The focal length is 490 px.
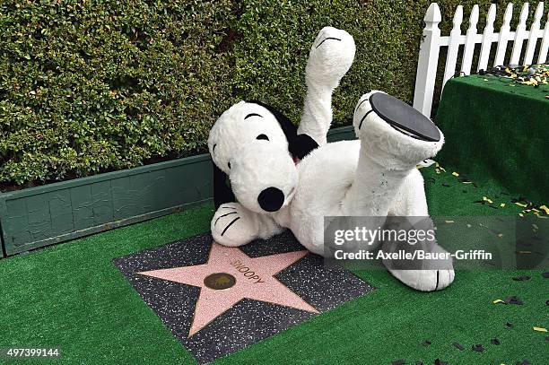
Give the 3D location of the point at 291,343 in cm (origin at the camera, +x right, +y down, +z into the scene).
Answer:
(7, 69, 211)

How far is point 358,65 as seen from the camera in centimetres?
410

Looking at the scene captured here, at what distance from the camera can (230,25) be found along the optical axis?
329 cm

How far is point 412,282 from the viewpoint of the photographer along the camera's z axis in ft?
8.13

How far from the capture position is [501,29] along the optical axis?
479cm

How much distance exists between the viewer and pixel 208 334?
7.09ft

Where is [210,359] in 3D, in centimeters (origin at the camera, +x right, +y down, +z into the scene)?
(-26, 72, 202)

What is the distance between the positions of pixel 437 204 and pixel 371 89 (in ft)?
4.40

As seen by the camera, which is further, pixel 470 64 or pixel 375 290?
pixel 470 64

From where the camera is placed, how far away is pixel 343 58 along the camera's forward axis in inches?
118

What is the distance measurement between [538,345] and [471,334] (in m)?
0.27

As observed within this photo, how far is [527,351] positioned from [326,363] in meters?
0.85

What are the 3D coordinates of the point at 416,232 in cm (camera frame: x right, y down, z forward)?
(74, 26, 258)

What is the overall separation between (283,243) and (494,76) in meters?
2.43

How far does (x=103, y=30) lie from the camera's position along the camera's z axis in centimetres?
280

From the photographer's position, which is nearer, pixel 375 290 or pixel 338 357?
pixel 338 357

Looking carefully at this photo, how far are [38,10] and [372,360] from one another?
2.38 meters

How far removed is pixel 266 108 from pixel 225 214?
653 mm

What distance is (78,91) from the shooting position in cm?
282

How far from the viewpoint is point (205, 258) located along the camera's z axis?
8.98ft

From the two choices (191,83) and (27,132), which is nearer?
(27,132)

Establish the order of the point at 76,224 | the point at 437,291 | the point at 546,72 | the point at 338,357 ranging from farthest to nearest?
the point at 546,72, the point at 76,224, the point at 437,291, the point at 338,357

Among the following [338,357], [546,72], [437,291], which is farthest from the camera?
[546,72]
